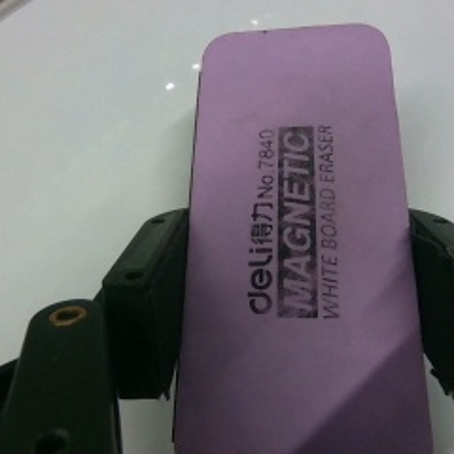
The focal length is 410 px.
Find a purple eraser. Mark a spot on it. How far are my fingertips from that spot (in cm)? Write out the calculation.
Where the fingertips would meet: at (292, 250), depth ≈ 11.2 cm
Purple eraser: at (301, 375), depth ≈ 7.6 cm
Forward = object depth - fingertip depth = 7.6 - 11.2 = -3.6 cm
Right of the fingertips ≈ -0.2 cm
Down from the fingertips ≈ 2.1 cm
Total distance = sqrt(forward^2 + right^2 + down^2) = sqrt((-3.6)^2 + (-0.2)^2 + 2.1^2) = 4.2 cm
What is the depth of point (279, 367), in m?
0.077
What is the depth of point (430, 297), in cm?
7.7
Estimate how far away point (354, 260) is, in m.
0.081
